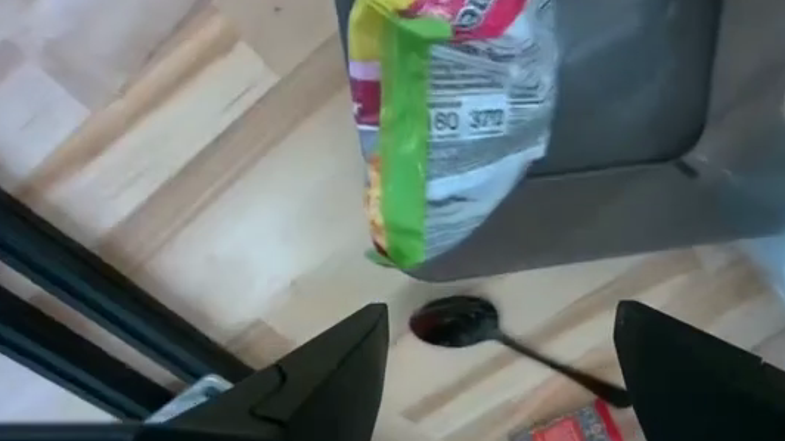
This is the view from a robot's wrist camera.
Distance from the end of the fingers to the dark grey bin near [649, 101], please. Roughly is fine.
Answer:
Around 8 inches
Distance from the end of the fingers to the snack bag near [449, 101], please. Roughly is fine.
Answer:
Around 3 inches
